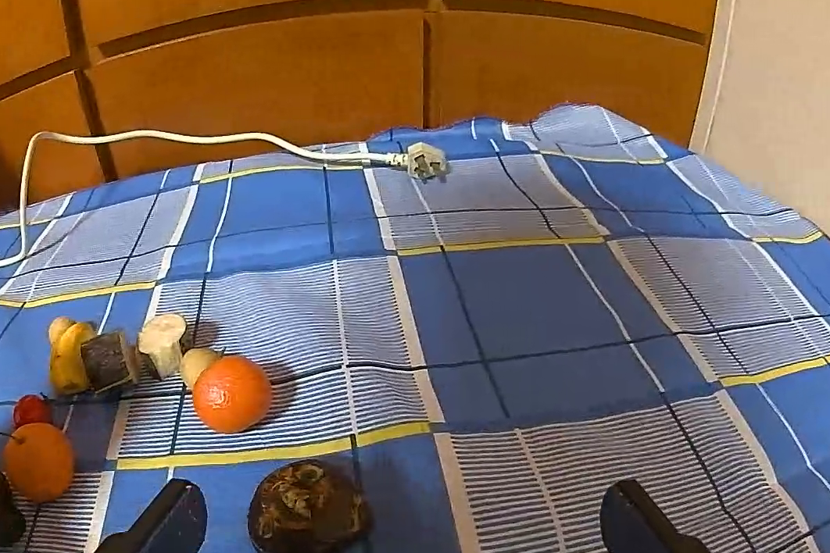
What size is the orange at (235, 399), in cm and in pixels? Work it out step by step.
Real size ≈ 3.4 cm
Endpoints: (209, 367), (255, 424)
Size in the image = √((255 − 209)² + (424 − 367)²) = 73 px
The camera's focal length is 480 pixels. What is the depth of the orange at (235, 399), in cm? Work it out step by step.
Depth = focal length × real size ÷ size in the image = 480 × 3.4 ÷ 73 = 22.4 cm
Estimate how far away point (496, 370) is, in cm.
25.5
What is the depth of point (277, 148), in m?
0.464
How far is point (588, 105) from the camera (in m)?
0.505
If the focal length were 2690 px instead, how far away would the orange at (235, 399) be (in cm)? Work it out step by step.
Depth = focal length × real size ÷ size in the image = 2690 × 3.4 ÷ 73 = 125.3 cm
